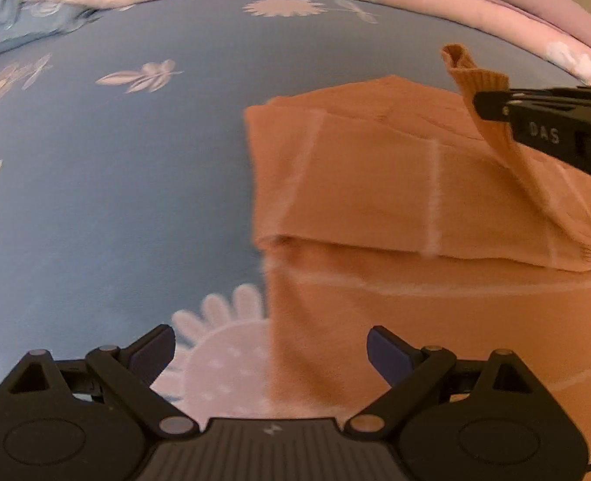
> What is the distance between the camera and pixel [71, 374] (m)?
0.072 m
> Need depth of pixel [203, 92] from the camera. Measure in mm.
338 mm
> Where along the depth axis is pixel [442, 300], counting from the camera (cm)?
22.1 cm
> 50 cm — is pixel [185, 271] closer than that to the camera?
yes
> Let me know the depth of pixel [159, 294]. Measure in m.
0.220 m
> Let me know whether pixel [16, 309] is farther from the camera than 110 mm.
yes
